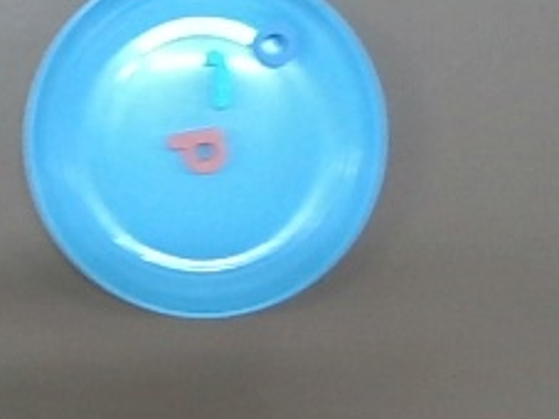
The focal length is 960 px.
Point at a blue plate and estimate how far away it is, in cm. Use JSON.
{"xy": [205, 107], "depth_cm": 54.1}
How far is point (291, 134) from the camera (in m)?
0.543
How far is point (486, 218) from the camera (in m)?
0.558
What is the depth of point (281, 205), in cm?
54.6
